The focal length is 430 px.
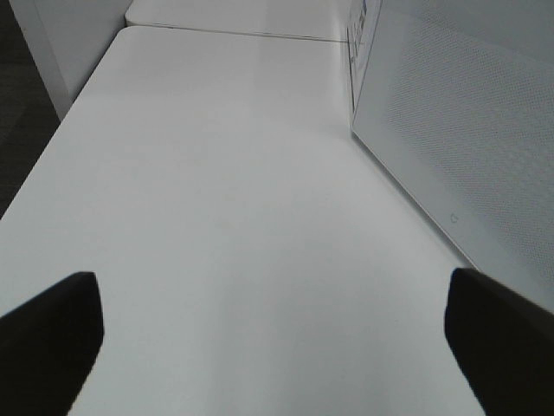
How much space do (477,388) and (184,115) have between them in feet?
1.701

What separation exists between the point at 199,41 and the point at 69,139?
0.912ft

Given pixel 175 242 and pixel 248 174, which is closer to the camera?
pixel 175 242

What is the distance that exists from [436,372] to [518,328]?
0.306m

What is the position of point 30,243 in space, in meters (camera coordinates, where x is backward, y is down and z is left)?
(-0.429, 0.054, 0.243)

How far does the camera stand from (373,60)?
0.477m

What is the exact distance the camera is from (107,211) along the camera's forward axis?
0.460m

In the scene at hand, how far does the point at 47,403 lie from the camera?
0.094m

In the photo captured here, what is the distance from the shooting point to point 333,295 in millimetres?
402

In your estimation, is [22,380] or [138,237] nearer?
[22,380]

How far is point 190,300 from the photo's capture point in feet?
1.291

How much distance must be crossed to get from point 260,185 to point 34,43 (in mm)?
334

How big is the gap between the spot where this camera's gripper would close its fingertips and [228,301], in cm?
28.6

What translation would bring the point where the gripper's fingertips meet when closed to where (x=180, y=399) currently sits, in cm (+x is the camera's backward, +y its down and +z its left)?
(-21.5, 13.3, 7.4)

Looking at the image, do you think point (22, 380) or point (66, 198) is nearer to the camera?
point (22, 380)

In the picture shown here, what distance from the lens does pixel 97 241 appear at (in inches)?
17.06

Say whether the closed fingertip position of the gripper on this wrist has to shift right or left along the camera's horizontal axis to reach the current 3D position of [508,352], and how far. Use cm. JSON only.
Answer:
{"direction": "right", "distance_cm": 5.1}

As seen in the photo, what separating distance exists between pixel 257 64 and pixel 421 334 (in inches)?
17.91

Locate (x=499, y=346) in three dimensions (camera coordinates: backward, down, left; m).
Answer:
(-0.098, 0.036, -0.051)

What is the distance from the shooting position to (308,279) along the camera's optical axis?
0.413 metres

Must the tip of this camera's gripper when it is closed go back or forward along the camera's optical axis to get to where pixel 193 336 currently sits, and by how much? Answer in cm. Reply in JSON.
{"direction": "forward", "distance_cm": 25.0}

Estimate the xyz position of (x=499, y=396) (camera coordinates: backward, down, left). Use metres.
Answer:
(-0.098, 0.047, -0.051)

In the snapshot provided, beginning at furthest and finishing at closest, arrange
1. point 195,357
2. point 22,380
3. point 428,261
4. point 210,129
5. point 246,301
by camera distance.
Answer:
point 210,129
point 428,261
point 246,301
point 195,357
point 22,380

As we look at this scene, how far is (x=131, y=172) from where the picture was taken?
0.499 metres

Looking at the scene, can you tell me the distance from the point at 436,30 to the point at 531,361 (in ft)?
1.154

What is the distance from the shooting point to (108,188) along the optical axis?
0.482m

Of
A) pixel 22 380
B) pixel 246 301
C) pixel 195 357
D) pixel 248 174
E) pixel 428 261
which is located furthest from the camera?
pixel 248 174
